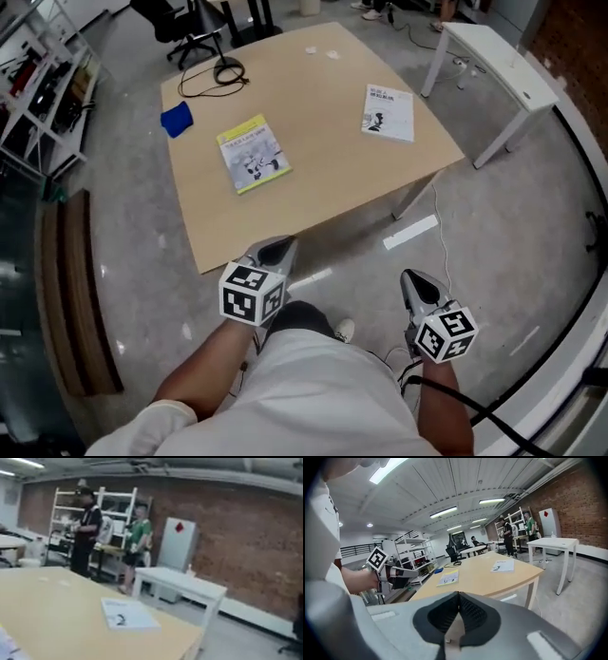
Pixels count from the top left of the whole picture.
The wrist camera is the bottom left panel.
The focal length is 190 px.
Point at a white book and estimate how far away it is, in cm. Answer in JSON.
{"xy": [129, 613], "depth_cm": 72.8}
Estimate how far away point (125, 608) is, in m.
0.764
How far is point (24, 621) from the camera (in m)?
0.513
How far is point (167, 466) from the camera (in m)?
3.354
